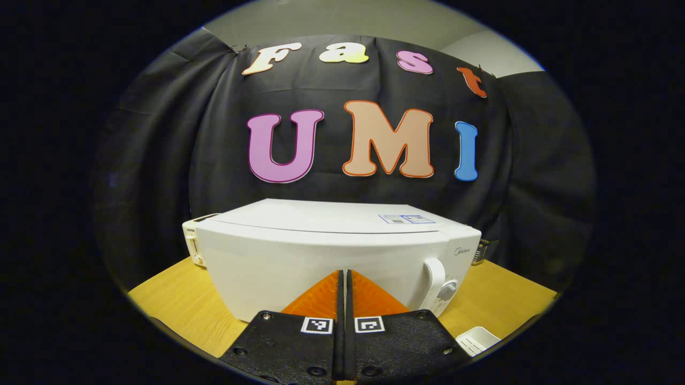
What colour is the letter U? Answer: The letter U is purple.
Is the spot at pixel (473, 275) in front of the spot at pixel (224, 292), as seen from the camera? Answer: No
Identify whichever of the spot at pixel (242, 239) and the spot at pixel (471, 212) lies farther from the camera. Answer: The spot at pixel (471, 212)
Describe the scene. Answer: A fisheye view shows a microwave standing on a wooden surface in front of a dark cloth backdrop. Large colourful letters spelling "Fast UMI" hang on the cloth. A gripper with orange fingers and two square markers is in the foreground.
depth check: the white microwave at (321, 256) vs the spot at pixel (204, 207), which is farther Answer: The spot at pixel (204, 207)
Going by depth from the camera, is the spot at pixel (415, 278) the nearer one relative to the spot at pixel (410, 117)? Answer: Yes
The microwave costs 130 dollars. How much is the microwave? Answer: The microwave costs 130 dollars.
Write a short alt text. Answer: A gripper faces a microwave on a wooden surface, with large letters on the dark cloth behind it.
